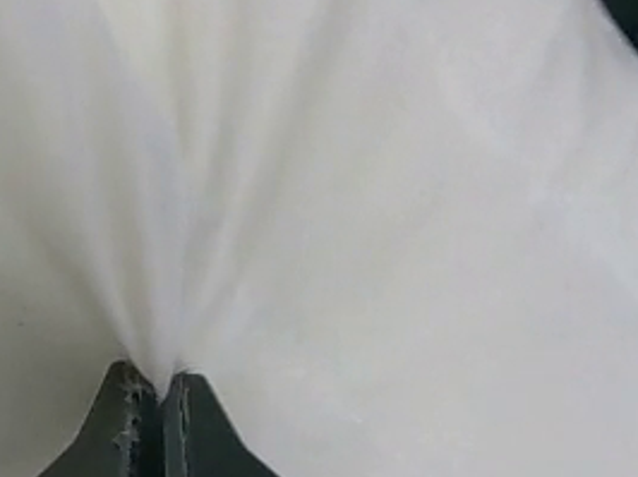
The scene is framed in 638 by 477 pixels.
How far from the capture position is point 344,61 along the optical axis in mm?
199

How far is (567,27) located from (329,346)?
9.6 centimetres

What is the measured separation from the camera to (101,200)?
0.171 metres

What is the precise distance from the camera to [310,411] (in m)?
0.199

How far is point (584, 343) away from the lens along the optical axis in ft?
0.774

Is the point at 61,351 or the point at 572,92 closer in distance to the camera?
the point at 61,351

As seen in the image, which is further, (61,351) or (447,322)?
(447,322)

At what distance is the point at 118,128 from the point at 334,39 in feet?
0.167

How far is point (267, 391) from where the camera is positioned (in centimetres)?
19.4

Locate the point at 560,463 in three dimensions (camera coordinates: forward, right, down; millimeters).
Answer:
(232, 56, 54)

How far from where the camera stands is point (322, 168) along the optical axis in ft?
0.650

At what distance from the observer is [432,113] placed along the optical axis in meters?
0.210

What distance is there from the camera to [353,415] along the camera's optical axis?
20.5 centimetres

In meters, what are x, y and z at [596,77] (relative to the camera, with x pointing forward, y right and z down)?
(0.237, 0.065, -0.038)

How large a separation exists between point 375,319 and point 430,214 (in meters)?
0.026

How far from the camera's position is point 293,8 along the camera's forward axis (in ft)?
0.629

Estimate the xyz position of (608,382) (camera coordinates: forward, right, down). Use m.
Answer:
(0.240, 0.069, 0.035)

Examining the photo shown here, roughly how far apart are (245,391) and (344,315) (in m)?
0.028

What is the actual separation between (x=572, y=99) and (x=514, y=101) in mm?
18

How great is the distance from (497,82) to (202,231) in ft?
0.258
